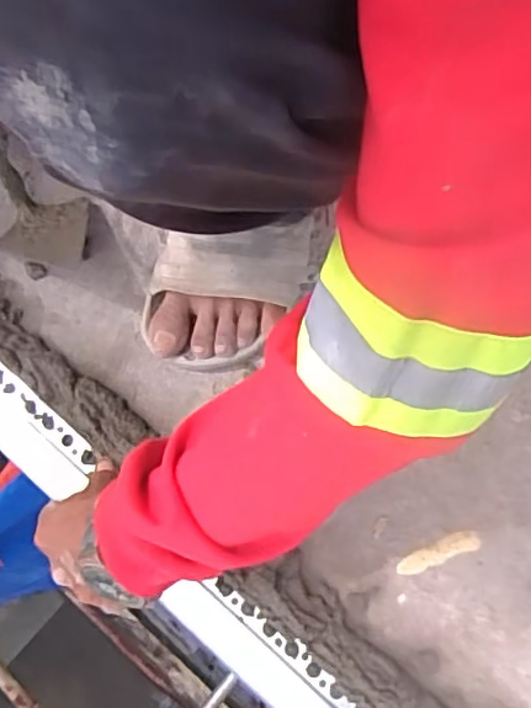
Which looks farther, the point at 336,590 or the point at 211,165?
the point at 336,590

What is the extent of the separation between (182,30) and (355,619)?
0.418m

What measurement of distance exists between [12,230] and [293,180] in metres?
0.392

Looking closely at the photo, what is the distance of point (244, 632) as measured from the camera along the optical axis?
479 millimetres

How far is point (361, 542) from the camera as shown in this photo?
0.497m

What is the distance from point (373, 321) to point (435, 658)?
0.347 m

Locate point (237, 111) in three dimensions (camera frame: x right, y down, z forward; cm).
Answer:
(-0.7, -6.4, 18.3)

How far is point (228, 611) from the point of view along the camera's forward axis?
0.482 metres

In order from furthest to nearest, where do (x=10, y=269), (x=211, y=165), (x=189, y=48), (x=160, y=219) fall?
(x=10, y=269), (x=160, y=219), (x=211, y=165), (x=189, y=48)

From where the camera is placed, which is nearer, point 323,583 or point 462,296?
point 462,296

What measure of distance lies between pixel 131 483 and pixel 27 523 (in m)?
2.594

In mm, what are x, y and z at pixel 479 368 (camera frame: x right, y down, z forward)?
(72, 5, 232)

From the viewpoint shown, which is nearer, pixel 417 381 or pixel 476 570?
pixel 417 381

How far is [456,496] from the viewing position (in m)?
0.510

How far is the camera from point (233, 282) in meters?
0.500

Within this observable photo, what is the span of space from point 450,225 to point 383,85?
42 millimetres

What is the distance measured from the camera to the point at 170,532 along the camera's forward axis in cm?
32.9

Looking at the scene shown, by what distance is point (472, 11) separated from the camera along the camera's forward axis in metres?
0.163

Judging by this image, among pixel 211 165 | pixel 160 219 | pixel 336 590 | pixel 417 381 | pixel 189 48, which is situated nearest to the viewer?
pixel 189 48

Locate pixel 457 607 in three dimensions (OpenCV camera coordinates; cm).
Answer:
(13.6, 18.0, 48.7)

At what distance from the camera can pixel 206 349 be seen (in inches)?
20.22

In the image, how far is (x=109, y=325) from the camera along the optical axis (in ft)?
1.794

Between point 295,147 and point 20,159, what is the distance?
44.3 centimetres
